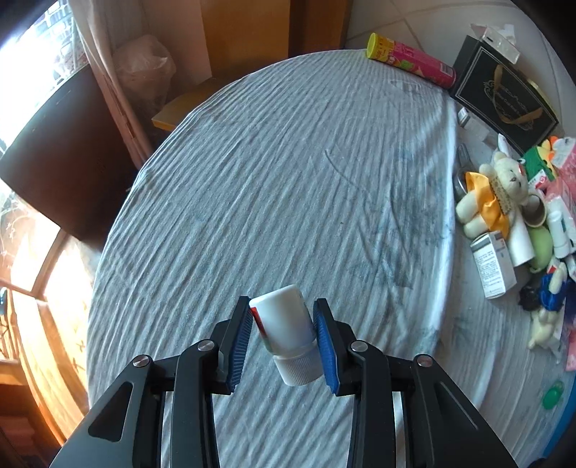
1. how far away is the white bottle at (284,324) from the camera in this shot
Answer in metres.
Maybe 0.100 m.
2. The wrinkled pale tablecloth at (288,180): less than 0.3 m from camera? Return a boolean.
true
3. The spot at pixel (244,388) or the spot at pixel (257,58), which one's closer?
That would be the spot at pixel (244,388).
4. Can you tell me whether the spot at pixel (342,382) or the spot at pixel (237,71) is closer to the camera?
Going with the spot at pixel (342,382).
5. what depth is the spot at pixel (210,351) at
Answer in metres.
Roughly 0.075 m from the viewpoint.
6. What distance separates the spot at pixel (178,129) from the white bottle at (284,324)? Answer in metres.
My estimate is 0.245 m.
7. Report the depth value at the spot at pixel (172,116). Answer in metres.
About 0.504 m from the camera.
8. Work out how far the spot at pixel (178,129) is from the camera's viewpoint. Answer in metres.
Depth: 0.217 m.
